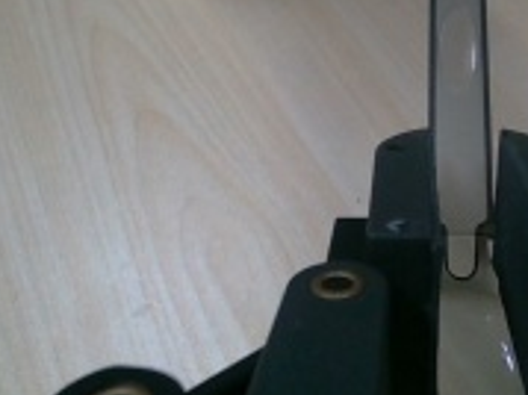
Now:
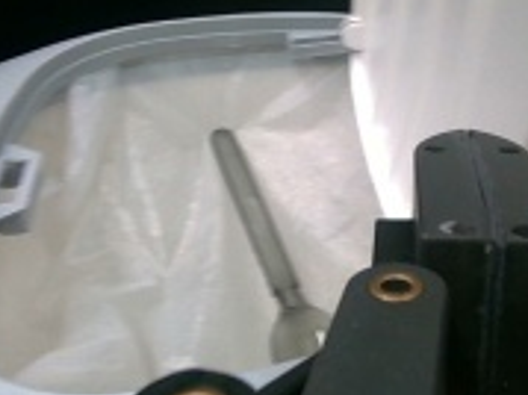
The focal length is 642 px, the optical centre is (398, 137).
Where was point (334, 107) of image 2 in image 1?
out of view
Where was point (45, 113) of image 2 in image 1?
out of view
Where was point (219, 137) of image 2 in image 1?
out of view
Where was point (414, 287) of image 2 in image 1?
on the gripper
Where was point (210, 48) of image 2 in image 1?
out of view
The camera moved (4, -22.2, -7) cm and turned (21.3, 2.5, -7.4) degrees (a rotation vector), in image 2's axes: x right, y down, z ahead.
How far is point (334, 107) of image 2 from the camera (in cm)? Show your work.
Match in image 1: out of view, so can't triangulate
Estimated depth ≈ 28.5 cm
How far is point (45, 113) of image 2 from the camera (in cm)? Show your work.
Match in image 1: out of view, so can't triangulate
Estimated depth ≈ 23.8 cm
